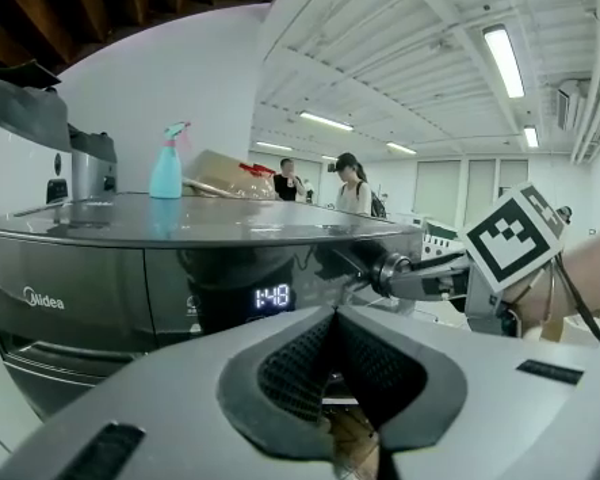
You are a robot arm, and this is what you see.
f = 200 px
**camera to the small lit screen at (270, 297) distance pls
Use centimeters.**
Roughly 19.5 cm

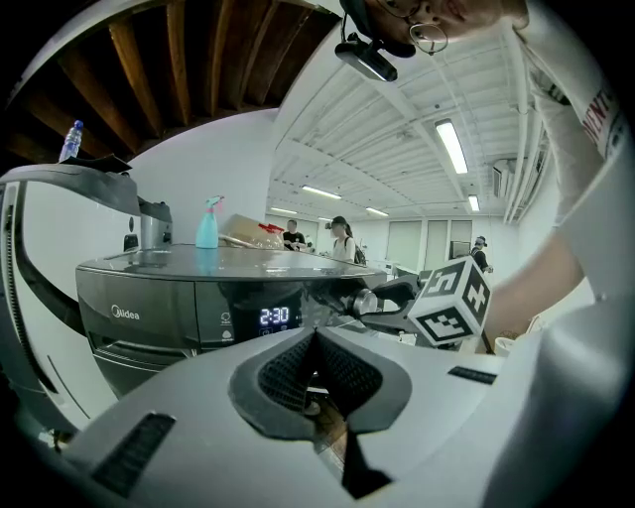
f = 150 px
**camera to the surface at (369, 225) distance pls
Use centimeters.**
Roughly 530.7 cm

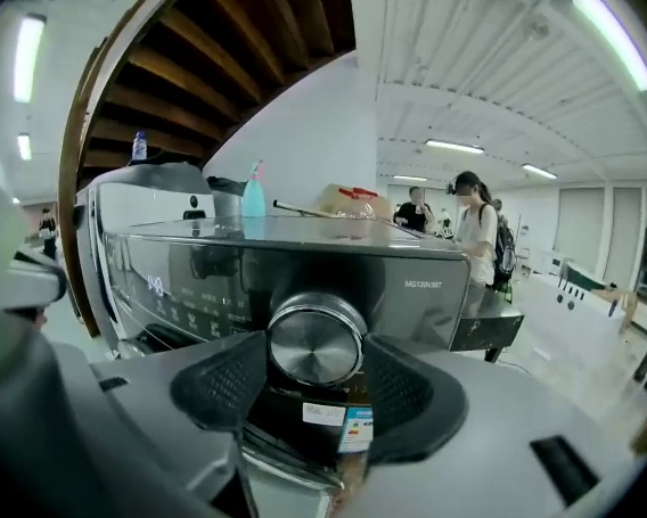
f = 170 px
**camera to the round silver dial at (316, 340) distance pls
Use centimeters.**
Roughly 9.2 cm

